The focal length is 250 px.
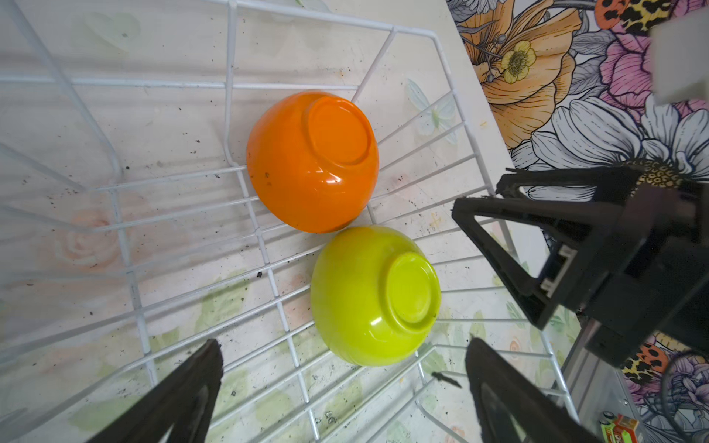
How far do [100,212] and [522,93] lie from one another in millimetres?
638

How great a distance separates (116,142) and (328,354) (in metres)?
0.229

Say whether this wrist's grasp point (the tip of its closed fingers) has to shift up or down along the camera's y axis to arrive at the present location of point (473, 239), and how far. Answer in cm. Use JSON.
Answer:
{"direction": "up", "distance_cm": 3.5}

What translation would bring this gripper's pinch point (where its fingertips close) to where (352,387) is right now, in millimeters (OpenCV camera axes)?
(7, 97, 132)

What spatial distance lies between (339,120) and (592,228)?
155 mm

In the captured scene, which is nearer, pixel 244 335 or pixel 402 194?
pixel 244 335

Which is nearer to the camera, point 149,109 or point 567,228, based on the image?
point 567,228

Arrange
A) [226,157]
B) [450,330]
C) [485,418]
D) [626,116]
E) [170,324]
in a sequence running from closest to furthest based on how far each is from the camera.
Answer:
[485,418], [170,324], [226,157], [450,330], [626,116]

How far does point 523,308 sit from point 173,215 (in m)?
0.243

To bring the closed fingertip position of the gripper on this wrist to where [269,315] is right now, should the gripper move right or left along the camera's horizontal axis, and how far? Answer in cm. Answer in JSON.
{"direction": "left", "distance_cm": 6.3}

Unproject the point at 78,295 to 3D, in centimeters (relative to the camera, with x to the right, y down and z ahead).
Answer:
(-16.8, 4.9, 15.7)

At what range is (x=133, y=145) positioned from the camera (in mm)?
188

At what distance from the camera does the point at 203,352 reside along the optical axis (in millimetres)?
84

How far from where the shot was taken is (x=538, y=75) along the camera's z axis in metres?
0.455

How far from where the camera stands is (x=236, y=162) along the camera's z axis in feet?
0.724

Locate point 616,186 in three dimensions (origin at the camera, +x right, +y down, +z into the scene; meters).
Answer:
(0.176, -0.016, 0.161)

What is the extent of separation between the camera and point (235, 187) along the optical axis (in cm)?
21.7

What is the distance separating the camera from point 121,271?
0.169 metres

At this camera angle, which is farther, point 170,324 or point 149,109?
point 149,109

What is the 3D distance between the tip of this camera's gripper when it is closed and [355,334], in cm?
8.2

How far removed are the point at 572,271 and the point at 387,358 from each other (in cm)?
11.9

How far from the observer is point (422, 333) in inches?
6.98

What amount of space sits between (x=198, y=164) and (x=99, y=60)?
0.099m

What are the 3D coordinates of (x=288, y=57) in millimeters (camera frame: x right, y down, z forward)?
(-62, -160, 273)

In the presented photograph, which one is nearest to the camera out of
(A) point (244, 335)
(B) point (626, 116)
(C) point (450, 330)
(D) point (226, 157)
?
(A) point (244, 335)

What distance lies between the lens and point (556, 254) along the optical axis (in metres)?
0.128

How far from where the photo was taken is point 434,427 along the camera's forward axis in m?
0.258
